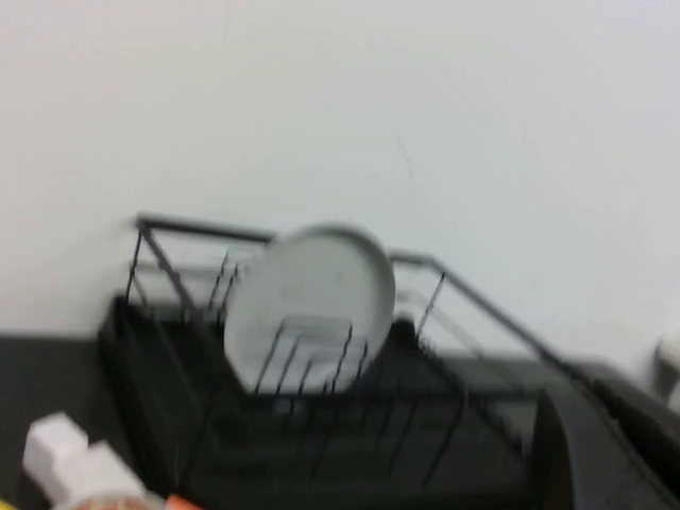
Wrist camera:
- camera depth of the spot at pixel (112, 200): 637 mm.
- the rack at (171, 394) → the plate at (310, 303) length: 159 mm.
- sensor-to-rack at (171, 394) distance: 609 mm.
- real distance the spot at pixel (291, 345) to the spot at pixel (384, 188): 237 mm.
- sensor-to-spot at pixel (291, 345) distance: 650 mm.
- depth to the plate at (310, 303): 645 mm.
